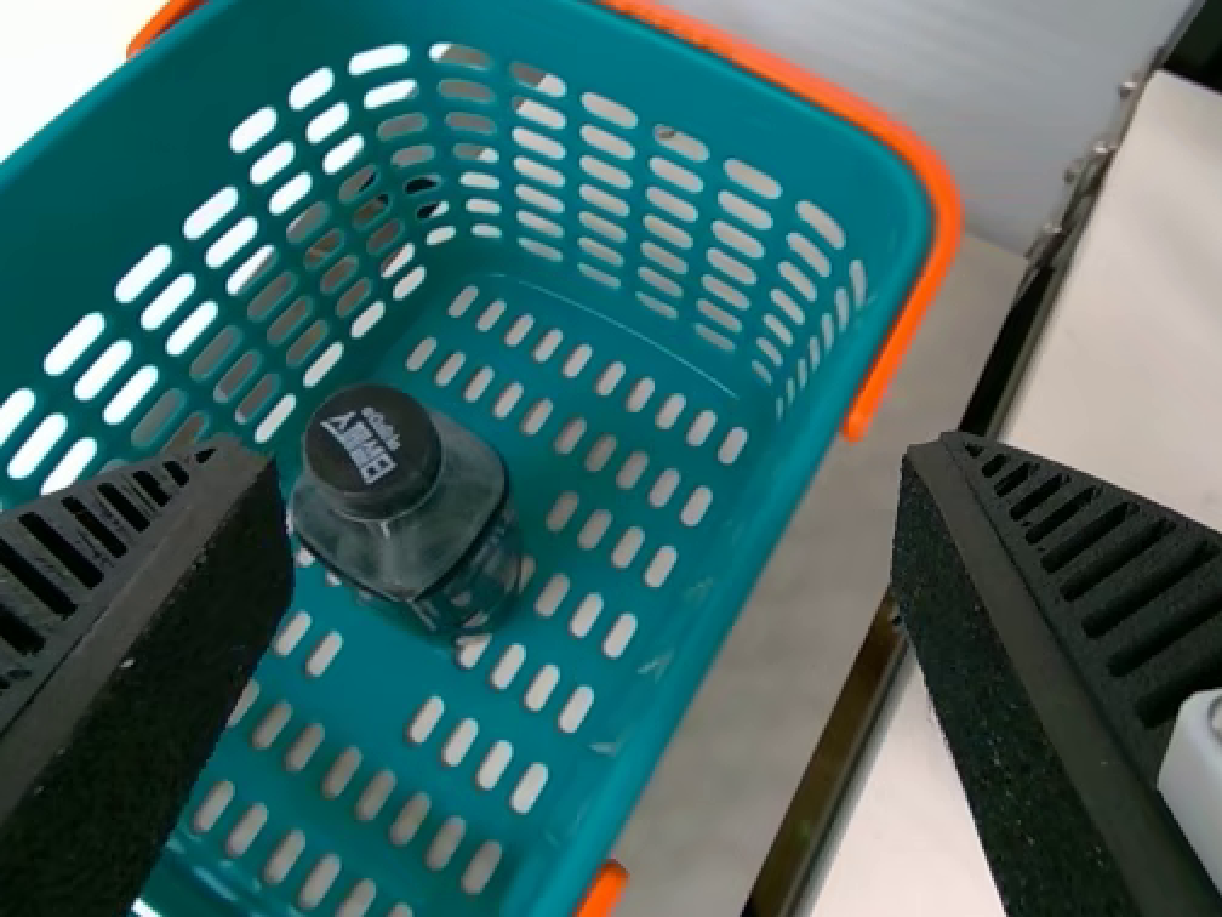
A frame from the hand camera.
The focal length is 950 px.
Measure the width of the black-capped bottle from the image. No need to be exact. About 0.06 m, judging by the image.
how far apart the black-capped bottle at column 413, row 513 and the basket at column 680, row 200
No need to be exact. roughly 0.18 m
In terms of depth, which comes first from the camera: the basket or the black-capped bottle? The black-capped bottle is closest.
